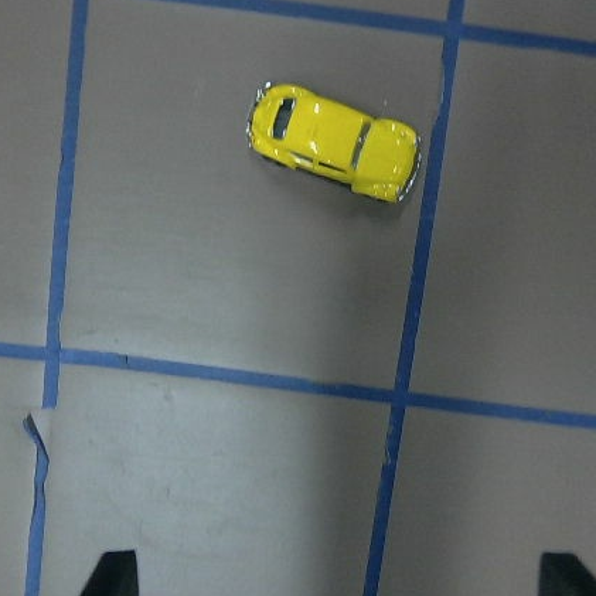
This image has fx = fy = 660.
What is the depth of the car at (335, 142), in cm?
42.2
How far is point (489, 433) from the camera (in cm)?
45.9
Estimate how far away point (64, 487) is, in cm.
46.6
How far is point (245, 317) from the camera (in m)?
0.451
